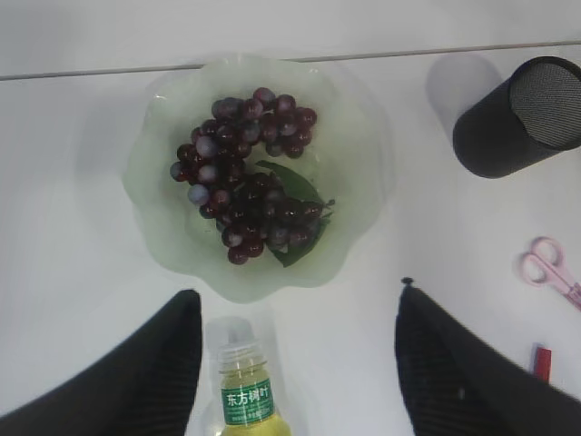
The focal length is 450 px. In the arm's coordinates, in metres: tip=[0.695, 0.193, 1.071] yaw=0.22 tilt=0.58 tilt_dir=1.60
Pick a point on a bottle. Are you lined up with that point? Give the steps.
Bottle: pixel (242, 386)
Where the gripper would land: (256, 301)
Error right in the picture: about -0.008 m
Error up in the picture: about -0.065 m
Picture right, in the arm's axes = (cos(yaw), sin(yaw)) = (cos(0.22), sin(0.22)) = (0.976, 0.218)
Picture up, in the arm's axes = (-sin(yaw), cos(yaw)) = (-0.218, 0.976)
Move = error right * picture right + error up * picture up = -0.008 * (0.976, 0.218) + (-0.065) * (-0.218, 0.976) = (0.006, -0.065) m
Target = tip + move = (0.695, 0.193) + (0.006, -0.065) = (0.701, 0.128) m
Length of the move = sqrt(0.006^2 + (-0.065)^2) = 0.065 m
Lined up (within 0.02 m)? 0.065 >= 0.02, so no
